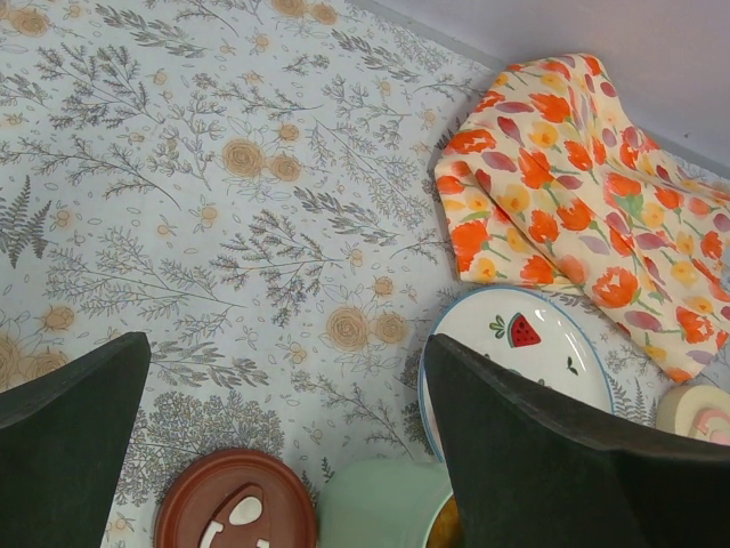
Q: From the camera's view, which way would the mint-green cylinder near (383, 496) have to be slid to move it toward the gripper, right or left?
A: left
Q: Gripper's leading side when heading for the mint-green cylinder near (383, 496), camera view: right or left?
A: right
